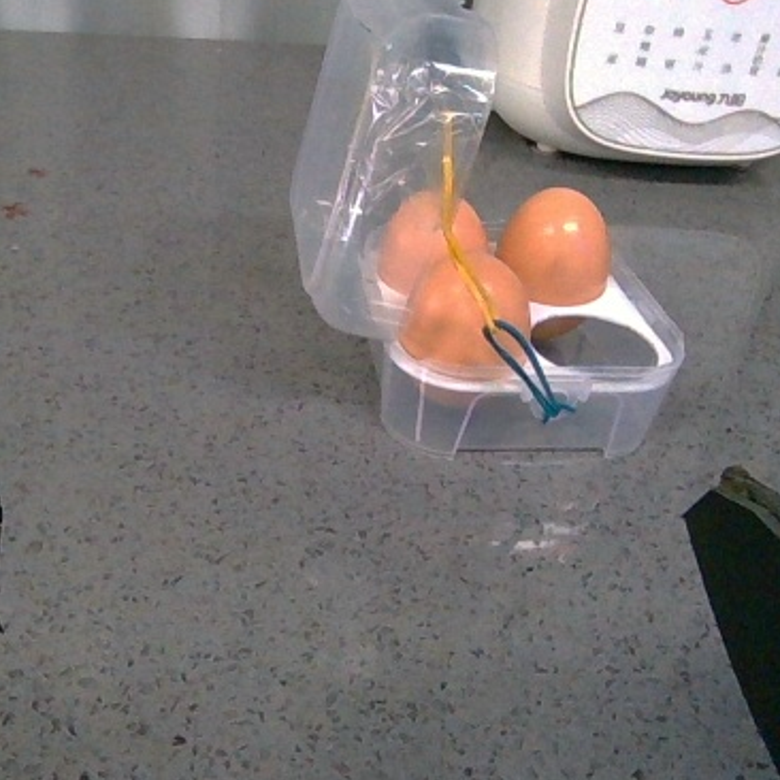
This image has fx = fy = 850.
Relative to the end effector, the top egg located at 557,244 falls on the right.
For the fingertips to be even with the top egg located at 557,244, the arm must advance 19.2 cm.
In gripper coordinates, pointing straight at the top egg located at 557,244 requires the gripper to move down.
